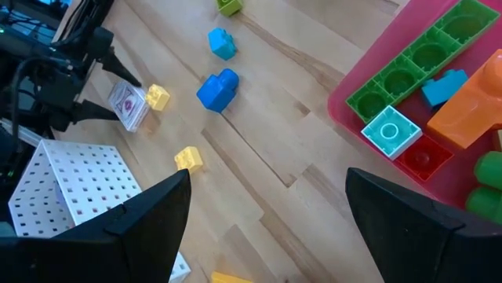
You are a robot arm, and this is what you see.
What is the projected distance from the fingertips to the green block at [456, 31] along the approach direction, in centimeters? around 14.2 centimeters
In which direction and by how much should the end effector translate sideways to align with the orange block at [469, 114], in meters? right: 0.147 meters
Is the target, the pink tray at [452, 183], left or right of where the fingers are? right
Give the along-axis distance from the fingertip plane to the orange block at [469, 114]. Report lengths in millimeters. around 80 millimeters
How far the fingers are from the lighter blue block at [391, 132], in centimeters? around 14.7 centimeters
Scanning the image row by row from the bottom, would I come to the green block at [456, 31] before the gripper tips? no
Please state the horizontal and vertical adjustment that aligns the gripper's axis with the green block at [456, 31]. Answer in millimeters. right: 168 millimeters; up: 67 millimeters
